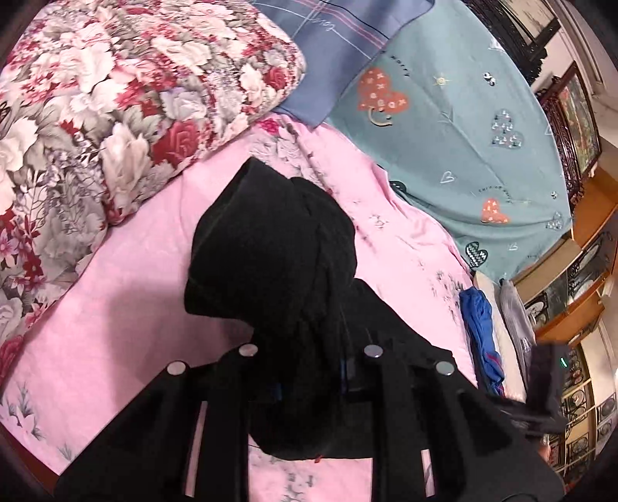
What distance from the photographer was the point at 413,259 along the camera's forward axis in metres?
0.563

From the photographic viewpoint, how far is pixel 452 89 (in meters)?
0.464

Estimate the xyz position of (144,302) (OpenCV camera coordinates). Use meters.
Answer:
(-0.134, 0.044, 0.156)

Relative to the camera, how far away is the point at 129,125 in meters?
0.127

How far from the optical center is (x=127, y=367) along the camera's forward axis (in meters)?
0.120

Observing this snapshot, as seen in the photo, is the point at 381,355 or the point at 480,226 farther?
the point at 480,226

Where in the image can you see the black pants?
[270,247]

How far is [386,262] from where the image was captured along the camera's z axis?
0.465 meters

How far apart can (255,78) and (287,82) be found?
116 mm

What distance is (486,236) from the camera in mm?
823

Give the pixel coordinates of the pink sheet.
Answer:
(115, 309)

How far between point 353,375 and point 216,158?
1.014ft

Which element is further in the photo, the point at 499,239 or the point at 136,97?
the point at 499,239

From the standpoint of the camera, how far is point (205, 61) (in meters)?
0.194

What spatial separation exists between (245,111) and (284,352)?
340 mm

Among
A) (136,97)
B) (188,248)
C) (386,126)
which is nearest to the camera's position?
(136,97)

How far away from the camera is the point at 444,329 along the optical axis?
494mm

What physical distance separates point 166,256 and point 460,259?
37.53 inches

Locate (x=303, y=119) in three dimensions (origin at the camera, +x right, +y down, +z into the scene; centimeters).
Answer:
(-1.4, -31.1, 51.4)
